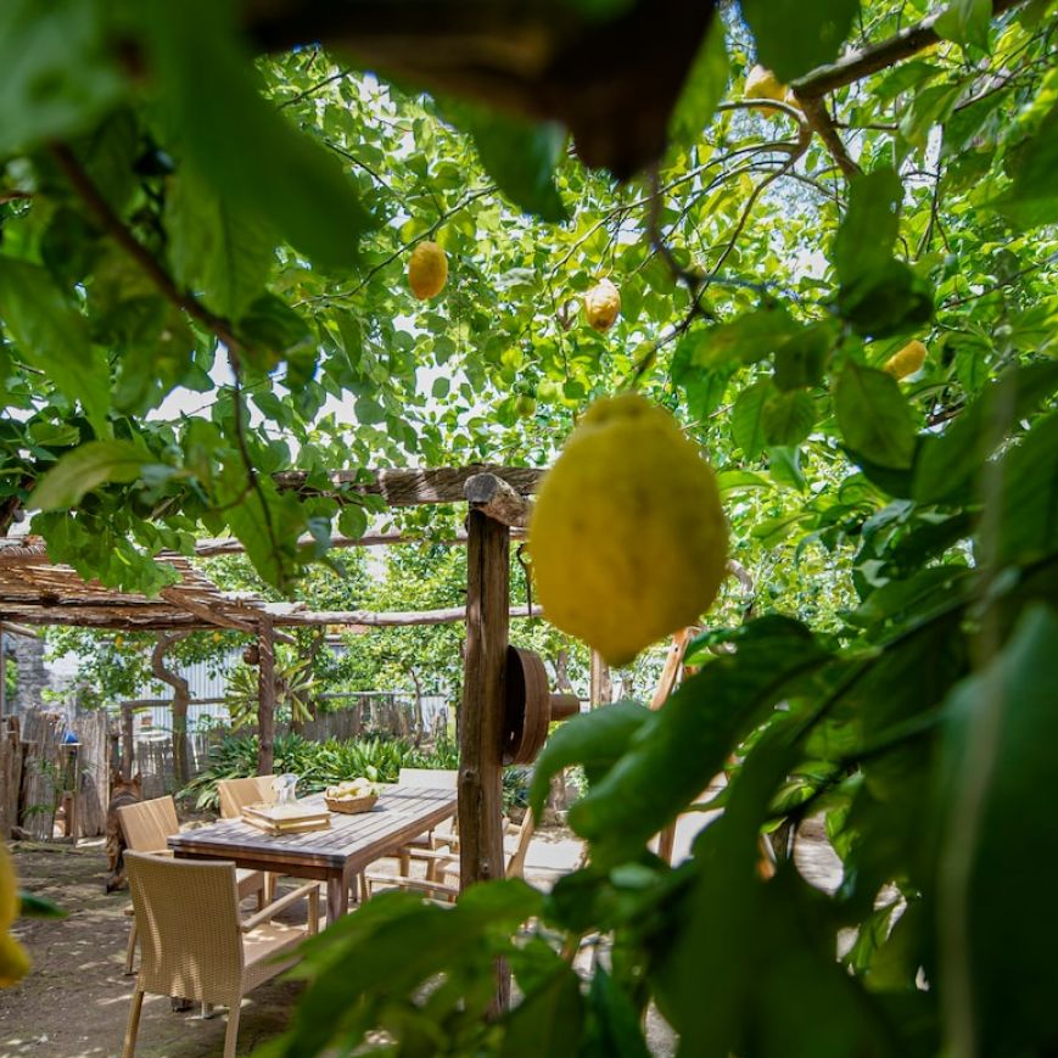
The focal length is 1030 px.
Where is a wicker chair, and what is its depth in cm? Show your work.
Position in the image: (205, 939)
Edge pixels: (139, 944), (318, 928)
Size in the image = sqrt((318 - 139)^2 + (944 - 928)^2) = 180 px
True size ≈ 74.6 cm
Depth = focal length * true size / size in the image = 1030 * 74.6 / 180 = 426.9 cm
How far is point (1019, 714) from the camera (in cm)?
74.7
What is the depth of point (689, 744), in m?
0.971
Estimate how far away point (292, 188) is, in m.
0.731
